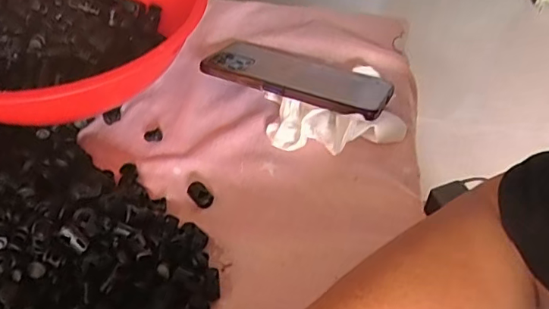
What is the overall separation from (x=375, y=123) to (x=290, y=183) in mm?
86

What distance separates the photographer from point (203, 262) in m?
0.35

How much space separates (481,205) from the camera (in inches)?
12.71

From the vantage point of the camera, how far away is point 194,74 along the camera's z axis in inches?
19.11

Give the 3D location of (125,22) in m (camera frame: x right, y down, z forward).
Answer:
(-0.134, -0.119, 0.482)

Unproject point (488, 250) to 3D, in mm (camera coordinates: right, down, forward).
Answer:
(120, 54, 300)

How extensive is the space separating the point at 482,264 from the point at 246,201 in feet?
0.57

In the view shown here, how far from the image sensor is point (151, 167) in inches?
16.50

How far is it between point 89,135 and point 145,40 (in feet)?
0.32

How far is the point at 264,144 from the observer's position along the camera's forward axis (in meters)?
0.44

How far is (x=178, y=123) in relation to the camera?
1.485ft

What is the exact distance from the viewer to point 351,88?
475 mm

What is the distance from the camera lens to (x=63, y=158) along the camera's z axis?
1.335 feet

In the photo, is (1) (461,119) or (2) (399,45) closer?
(2) (399,45)

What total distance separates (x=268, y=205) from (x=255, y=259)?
0.157 ft

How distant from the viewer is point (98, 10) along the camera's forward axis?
461 mm

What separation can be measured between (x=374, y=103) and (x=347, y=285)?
20.1cm

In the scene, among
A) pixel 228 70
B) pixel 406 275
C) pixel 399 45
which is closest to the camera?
pixel 406 275

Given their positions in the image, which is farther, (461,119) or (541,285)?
(461,119)

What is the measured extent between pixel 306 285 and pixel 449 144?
108.5 cm

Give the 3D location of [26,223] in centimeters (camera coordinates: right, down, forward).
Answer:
(-15.6, 4.3, 33.7)

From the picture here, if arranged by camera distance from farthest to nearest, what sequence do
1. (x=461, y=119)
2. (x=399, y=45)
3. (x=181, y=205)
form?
(x=461, y=119) → (x=399, y=45) → (x=181, y=205)
